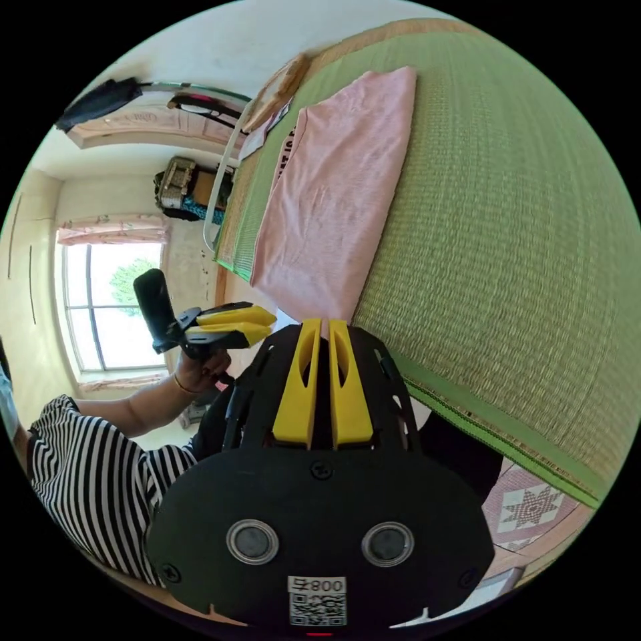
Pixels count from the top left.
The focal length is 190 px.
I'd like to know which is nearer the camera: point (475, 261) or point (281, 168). point (475, 261)
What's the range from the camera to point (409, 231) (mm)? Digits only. 160
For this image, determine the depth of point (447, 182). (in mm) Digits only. 125
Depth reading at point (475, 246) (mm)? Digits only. 116
